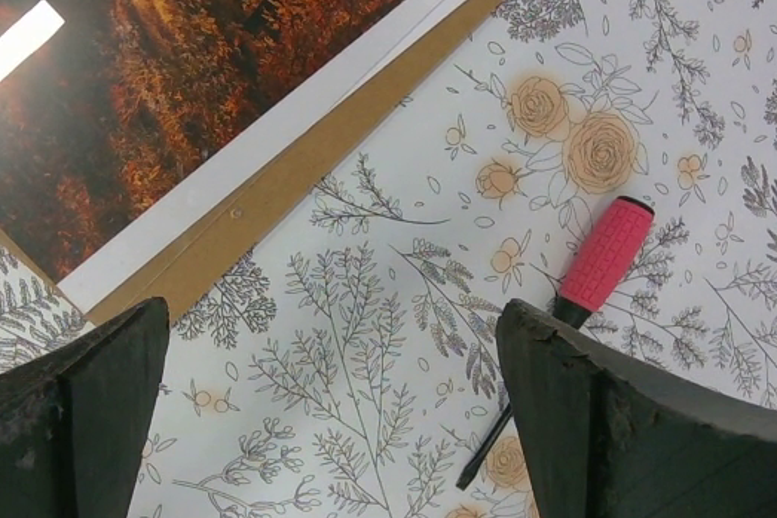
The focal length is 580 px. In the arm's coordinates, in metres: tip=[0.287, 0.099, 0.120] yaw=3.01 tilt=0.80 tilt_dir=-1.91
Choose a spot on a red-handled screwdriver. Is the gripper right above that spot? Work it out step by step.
Red-handled screwdriver: at (603, 259)
Where the gripper would land: (279, 259)
Gap right in the picture ~ 0.147 m
Gap up in the picture ~ -0.003 m
Picture right, in the arm's axes = (cos(yaw), sin(yaw)) = (cos(3.01), sin(3.01)) = (-0.991, 0.131)
Picture up, in the arm's axes = (-sin(yaw), cos(yaw)) = (-0.131, -0.991)
Move = gap right * picture right + gap up * picture up = 0.147 * (-0.991, 0.131) + (-0.003) * (-0.131, -0.991) = (-0.145, 0.022) m
Target = tip + move = (0.287, 0.099) + (-0.145, 0.022) = (0.142, 0.121) m
Length of the move = sqrt((-0.145)**2 + 0.022**2) = 0.147 m
Lined up (within 0.02 m)? 0.147 >= 0.02, so no
